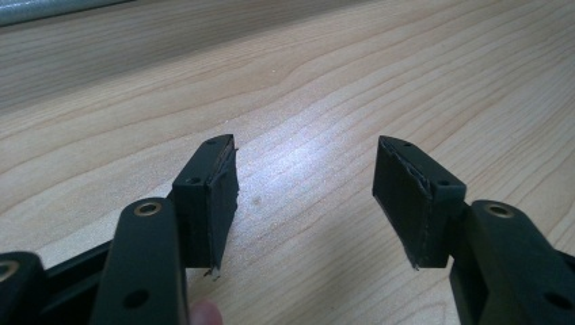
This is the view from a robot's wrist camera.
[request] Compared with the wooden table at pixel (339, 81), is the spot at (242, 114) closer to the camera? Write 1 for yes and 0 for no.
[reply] 1
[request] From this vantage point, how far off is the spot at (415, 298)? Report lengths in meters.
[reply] I'd estimate 0.12 m.
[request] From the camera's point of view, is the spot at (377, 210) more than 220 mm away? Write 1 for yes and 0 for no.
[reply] 0
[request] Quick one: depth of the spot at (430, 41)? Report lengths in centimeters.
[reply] The camera is 19 cm from the spot at (430, 41).
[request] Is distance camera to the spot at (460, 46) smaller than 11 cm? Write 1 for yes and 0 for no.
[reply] 0
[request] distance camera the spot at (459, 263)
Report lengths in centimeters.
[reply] The depth is 7 cm.
